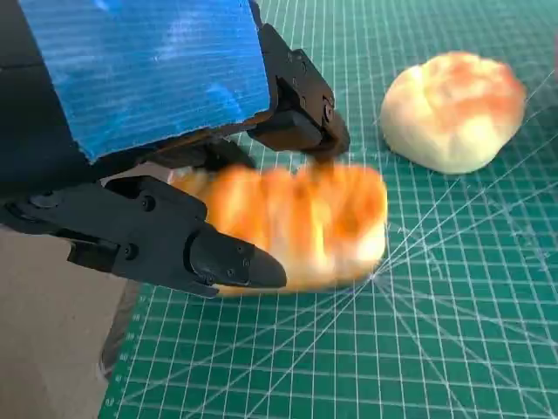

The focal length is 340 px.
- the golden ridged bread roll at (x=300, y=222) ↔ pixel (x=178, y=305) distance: 0.084 metres.
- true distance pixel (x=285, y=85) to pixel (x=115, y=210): 0.061 metres.
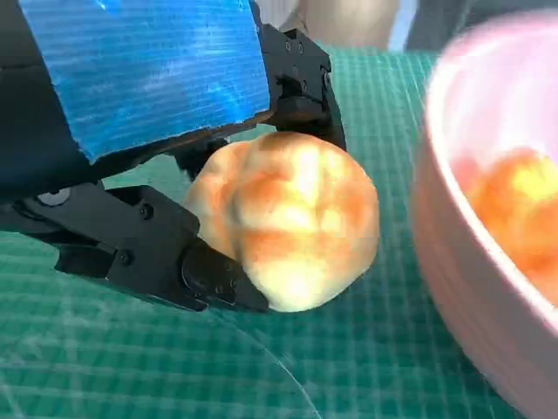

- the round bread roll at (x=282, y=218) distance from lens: 0.116 metres.
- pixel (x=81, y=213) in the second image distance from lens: 0.070 metres.
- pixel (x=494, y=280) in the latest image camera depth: 0.081 metres.
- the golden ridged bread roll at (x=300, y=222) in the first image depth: 0.143 metres.
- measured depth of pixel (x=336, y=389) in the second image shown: 0.145 metres.
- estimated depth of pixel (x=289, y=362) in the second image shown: 0.151 metres.
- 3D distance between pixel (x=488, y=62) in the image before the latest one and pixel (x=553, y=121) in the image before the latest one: 0.077 metres.
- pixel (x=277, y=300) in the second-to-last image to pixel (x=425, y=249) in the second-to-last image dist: 0.084 metres.
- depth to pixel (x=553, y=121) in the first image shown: 0.228 metres.
